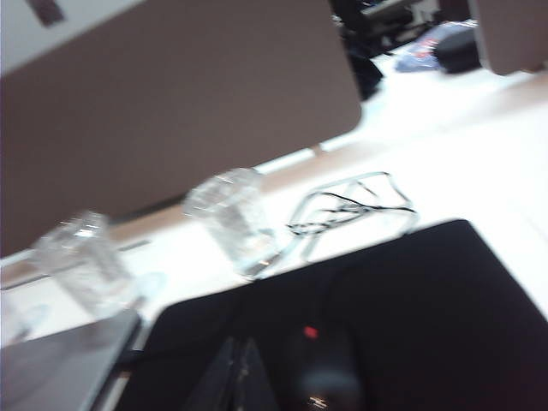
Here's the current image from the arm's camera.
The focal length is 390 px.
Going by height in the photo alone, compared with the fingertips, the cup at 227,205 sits higher.
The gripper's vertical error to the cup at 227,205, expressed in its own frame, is 0.124 m down.
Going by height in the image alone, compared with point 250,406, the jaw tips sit higher.
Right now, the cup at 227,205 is 0.302 m from the gripper tips.
